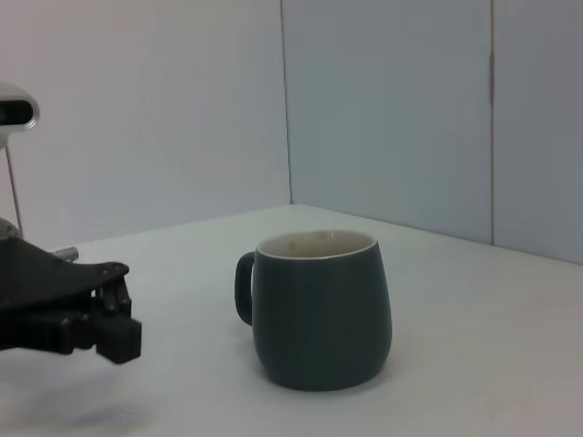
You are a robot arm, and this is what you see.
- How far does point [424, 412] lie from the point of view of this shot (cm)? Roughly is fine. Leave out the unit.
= 39
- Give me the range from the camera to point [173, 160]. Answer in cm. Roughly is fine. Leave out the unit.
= 93
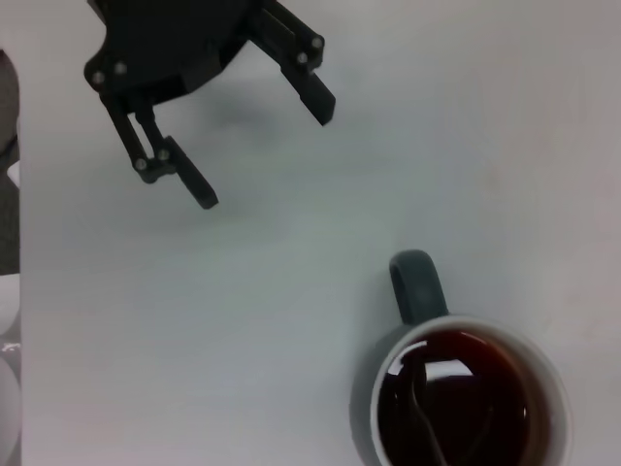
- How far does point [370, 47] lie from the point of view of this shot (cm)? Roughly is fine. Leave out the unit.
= 37
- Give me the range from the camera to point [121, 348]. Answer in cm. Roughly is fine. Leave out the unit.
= 33
